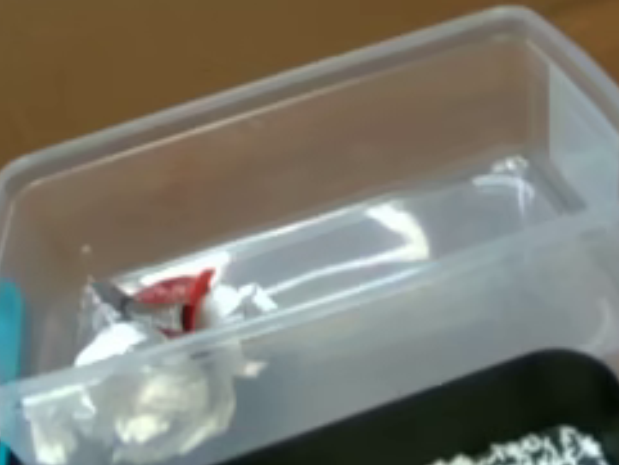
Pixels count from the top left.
Operator: Please report the distance between the lens and the point at (350,147). In mm, please.
Robot: 502 mm
Operator: How do the point at (314,312) and the point at (371,68) compare, which is closer to the camera?
Robot: the point at (314,312)
Operator: Which is the far one, the point at (119,350) or the point at (80,322)?
Robot: the point at (80,322)
Operator: Estimate the true distance between the point at (19,186) and the point at (371,68). In mm, please.
Robot: 211 mm
Operator: What is the depth value of the point at (579,191)? In mm, please.
Robot: 450 mm
Operator: How far away does the point at (19,186) sit from the point where this was shot? In mm, please.
Robot: 465 mm
